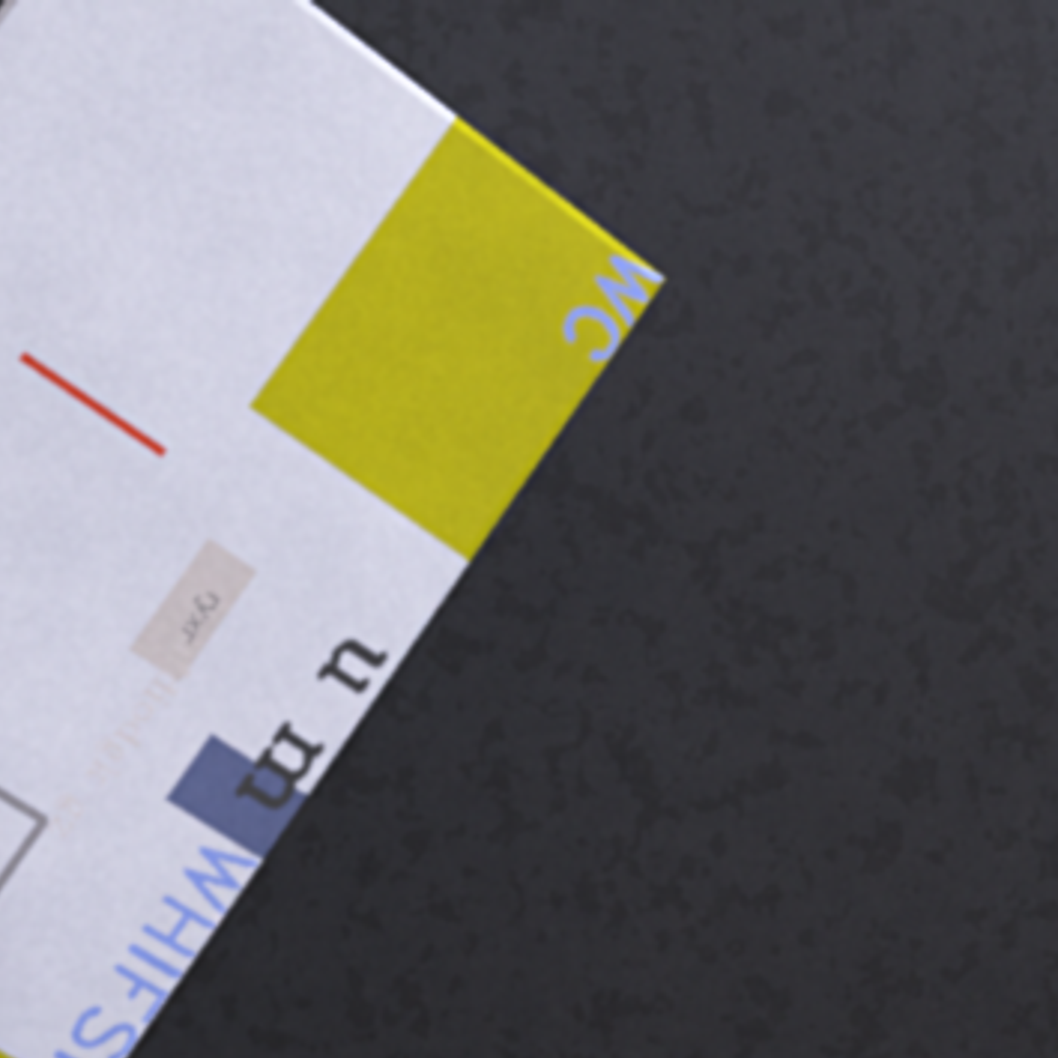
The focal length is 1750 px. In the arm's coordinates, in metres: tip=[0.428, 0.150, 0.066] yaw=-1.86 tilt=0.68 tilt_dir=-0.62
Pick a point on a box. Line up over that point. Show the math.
Box: at (100, 506)
Where the gripper would land if it went straight down: (332, 689)
Error right in the picture ≈ -0.022 m
Error up in the picture ≈ 0.022 m
Picture right, in the arm's axes = (cos(yaw), sin(yaw)) = (cos(-1.86), sin(-1.86)) = (-0.285, -0.958)
Picture up, in the arm's axes = (-sin(yaw), cos(yaw)) = (0.958, -0.285)
Move = error right × picture right + error up × picture up = -0.022 × (-0.285, -0.958) + 0.022 × (0.958, -0.285) = (0.027, 0.015) m
Target = tip + move = (0.428, 0.150) + (0.027, 0.015) = (0.455, 0.165) m
Length of the move = √(0.027² + 0.015²) = 0.031 m
Lined up to begin with (within 0.02 m)? 0.031 ≥ 0.02, so no
